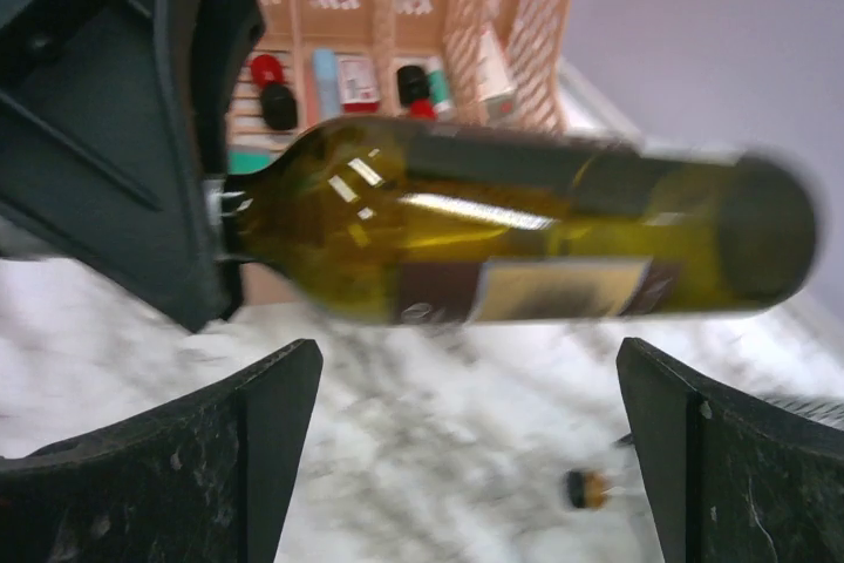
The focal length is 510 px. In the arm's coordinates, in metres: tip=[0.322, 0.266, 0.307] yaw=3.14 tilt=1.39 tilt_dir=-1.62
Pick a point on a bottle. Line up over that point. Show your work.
Bottle: at (428, 222)
Going straight down, the gripper lands at: (392, 485)
Error right in the image ≈ -0.015 m, ignoring height (the point only appears right of the landing spot because of the viewpoint)
Error up in the image ≈ 0.038 m
Image right, in the arm's axes = (cos(yaw), sin(yaw)) = (cos(3.14), sin(3.14)) = (-1.000, 0.002)
Image up, in the arm's axes = (-sin(yaw), cos(yaw)) = (-0.002, -1.000)
Move = error right * image right + error up * image up = -0.015 * (-1.000, 0.002) + 0.038 * (-0.002, -1.000) = (0.015, -0.038) m
New position = tip + move = (0.322, 0.266) + (0.015, -0.038) = (0.337, 0.228) m
Length of the move = sqrt(0.015^2 + (-0.038)^2) = 0.041 m
Already lined up (within 0.02 m)? 0.041 >= 0.02, so no
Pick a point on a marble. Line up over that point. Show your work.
Marble: at (465, 409)
Going straight down, the gripper lands at: (392, 485)
Error right in the image ≈ 0.056 m
Error up in the image ≈ 0.062 m
Image right, in the arm's axes = (cos(yaw), sin(yaw)) = (cos(3.14), sin(3.14)) = (-1.000, 0.002)
Image up, in the arm's axes = (-sin(yaw), cos(yaw)) = (-0.002, -1.000)
Move = error right * image right + error up * image up = 0.056 * (-1.000, 0.002) + 0.062 * (-0.002, -1.000) = (-0.056, -0.062) m
New position = tip + move = (0.322, 0.266) + (-0.056, -0.062) = (0.266, 0.204) m
Length of the move = sqrt((-0.056)^2 + (-0.062)^2) = 0.084 m
Already lined up (within 0.02 m)? 0.084 >= 0.02, so no
